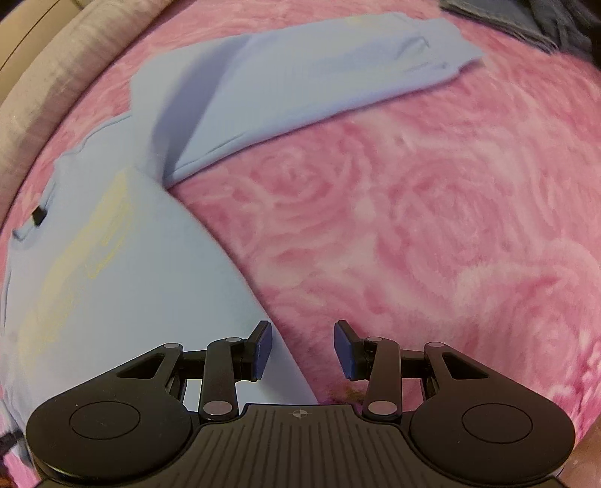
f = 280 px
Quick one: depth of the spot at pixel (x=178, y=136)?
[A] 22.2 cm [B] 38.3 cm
A
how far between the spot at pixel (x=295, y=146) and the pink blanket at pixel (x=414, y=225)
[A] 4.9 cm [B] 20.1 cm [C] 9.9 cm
C
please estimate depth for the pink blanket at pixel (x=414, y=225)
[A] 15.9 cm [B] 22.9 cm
A
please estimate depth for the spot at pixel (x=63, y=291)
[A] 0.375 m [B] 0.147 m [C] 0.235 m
C
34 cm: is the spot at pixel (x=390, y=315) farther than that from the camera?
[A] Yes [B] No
B
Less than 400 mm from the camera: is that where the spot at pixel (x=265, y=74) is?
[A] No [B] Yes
B
